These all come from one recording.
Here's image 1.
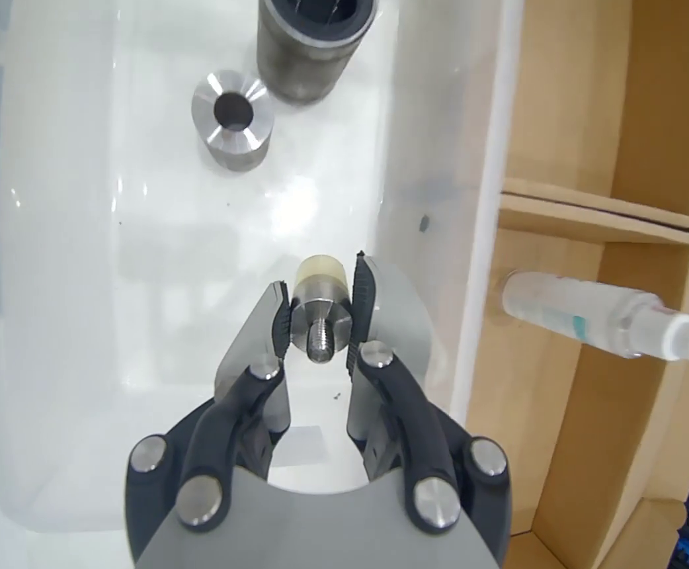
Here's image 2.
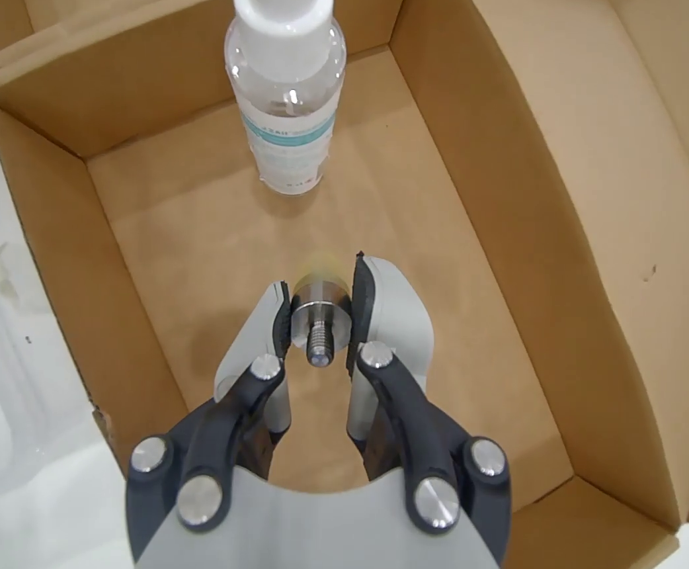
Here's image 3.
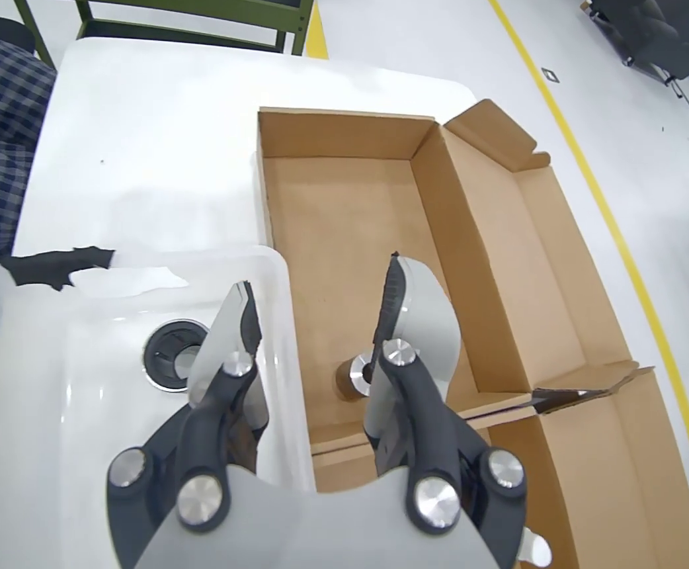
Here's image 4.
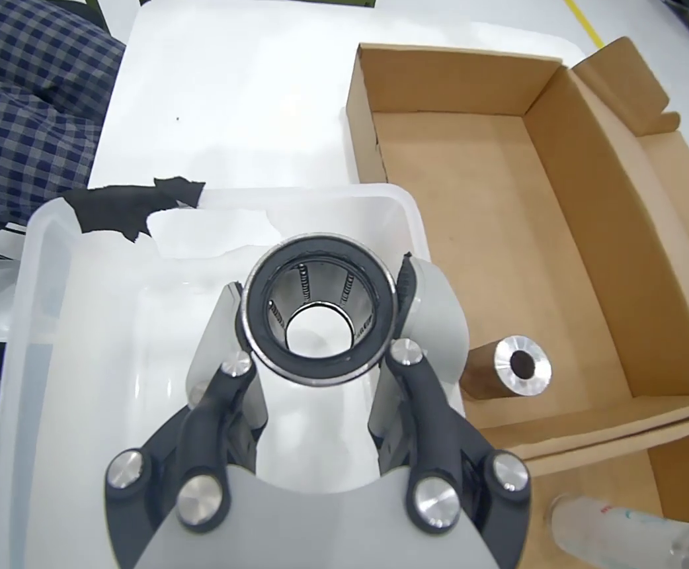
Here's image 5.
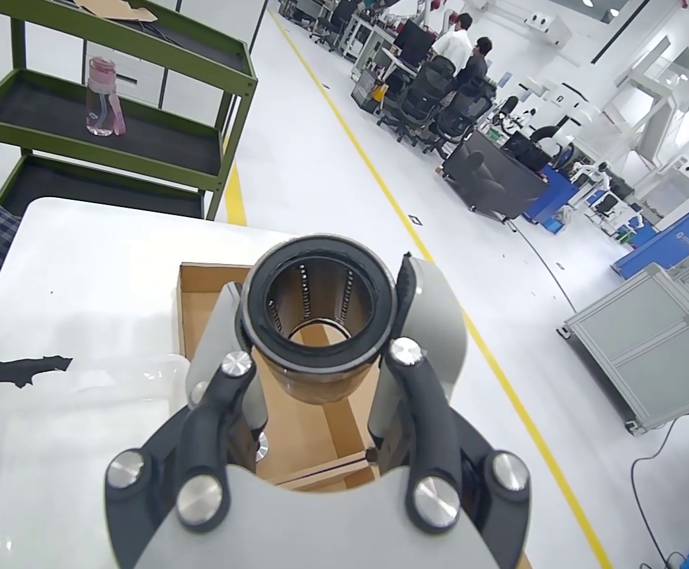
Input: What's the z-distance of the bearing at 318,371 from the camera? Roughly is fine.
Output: 95 millimeters
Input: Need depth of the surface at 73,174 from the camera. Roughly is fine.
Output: 1051 millimeters
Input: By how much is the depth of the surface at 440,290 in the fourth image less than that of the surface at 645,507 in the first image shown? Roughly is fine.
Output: 262 millimeters
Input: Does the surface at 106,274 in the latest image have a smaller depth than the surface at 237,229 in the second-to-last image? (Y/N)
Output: N
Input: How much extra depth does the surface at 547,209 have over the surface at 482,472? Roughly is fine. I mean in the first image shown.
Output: 114 millimeters
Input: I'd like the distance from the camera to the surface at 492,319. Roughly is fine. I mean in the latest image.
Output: 2091 millimeters
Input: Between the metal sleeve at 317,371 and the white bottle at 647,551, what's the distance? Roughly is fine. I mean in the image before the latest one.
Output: 206 millimeters
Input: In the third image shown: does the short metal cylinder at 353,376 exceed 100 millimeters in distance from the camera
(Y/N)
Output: Y
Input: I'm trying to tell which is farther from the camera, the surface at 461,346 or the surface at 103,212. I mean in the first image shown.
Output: the surface at 103,212
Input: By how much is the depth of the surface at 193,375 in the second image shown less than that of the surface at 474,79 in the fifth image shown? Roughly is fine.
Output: 3292 millimeters
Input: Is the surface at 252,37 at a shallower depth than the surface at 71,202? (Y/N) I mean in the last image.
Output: N
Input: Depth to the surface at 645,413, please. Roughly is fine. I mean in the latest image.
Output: 1936 millimeters
